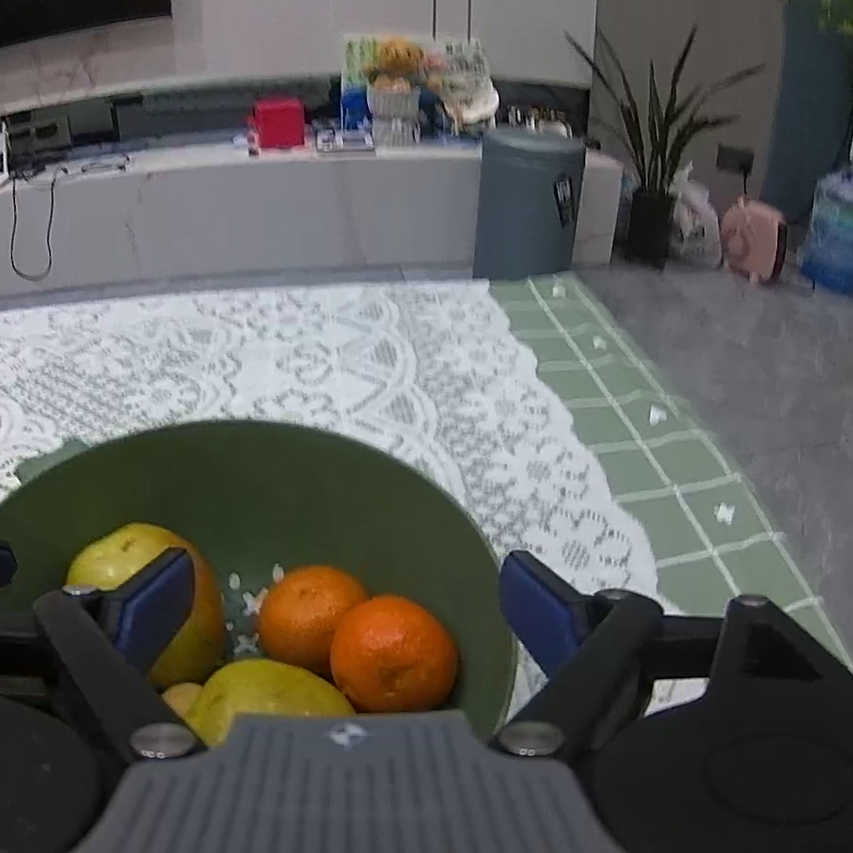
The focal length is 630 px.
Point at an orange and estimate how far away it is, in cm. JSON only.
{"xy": [393, 657], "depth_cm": 19.8}
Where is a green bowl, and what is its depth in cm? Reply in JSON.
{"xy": [268, 498], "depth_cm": 27.1}
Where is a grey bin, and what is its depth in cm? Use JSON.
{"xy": [528, 170], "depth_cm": 129.0}
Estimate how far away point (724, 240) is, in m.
1.716
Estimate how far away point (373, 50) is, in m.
1.519
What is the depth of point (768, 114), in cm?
165.3
